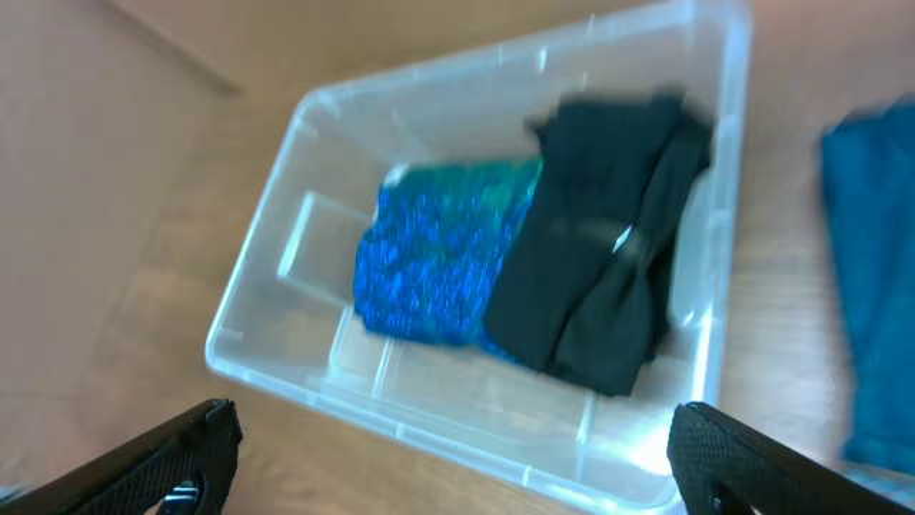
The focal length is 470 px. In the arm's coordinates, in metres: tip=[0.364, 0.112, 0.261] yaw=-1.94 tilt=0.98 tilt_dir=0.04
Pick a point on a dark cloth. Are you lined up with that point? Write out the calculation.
Dark cloth: at (576, 309)
Spot straight below the gripper: (663, 459)
Offset right in the image ≈ -0.021 m
Offset up in the image ≈ 0.081 m
Image right, in the arm's axes = (cos(yaw), sin(yaw)) = (cos(-1.94), sin(-1.94)) = (-0.361, -0.933)
Image up, in the arm's axes = (-sin(yaw), cos(yaw)) = (0.933, -0.361)
Move = offset right · image right + offset up · image up = -0.021 · (-0.361, -0.933) + 0.081 · (0.933, -0.361) = (0.083, -0.010) m
Goal = tip + move = (0.364, 0.112) + (0.083, -0.010) = (0.447, 0.102) m
Distance to move = √(0.083² + (-0.010)²) = 0.084 m
Lined up (within 0.02 m)? 0.084 ≥ 0.02, so no
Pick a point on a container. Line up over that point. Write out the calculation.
Container: at (569, 442)
Spot straight below the gripper: (663, 459)
Offset right in the image ≈ -0.062 m
Offset up in the image ≈ 0.013 m
Image right, in the arm's axes = (cos(yaw), sin(yaw)) = (cos(-1.94), sin(-1.94)) = (-0.361, -0.933)
Image up, in the arm's axes = (-sin(yaw), cos(yaw)) = (0.933, -0.361)
Move = offset right · image right + offset up · image up = -0.062 · (-0.361, -0.933) + 0.013 · (0.933, -0.361) = (0.035, 0.053) m
Goal = tip + move = (0.364, 0.112) + (0.035, 0.053) = (0.399, 0.165) m
Distance to move = √(0.035² + 0.053²) = 0.064 m
Lined up to begin with (within 0.02 m)? 0.064 ≥ 0.02, so no
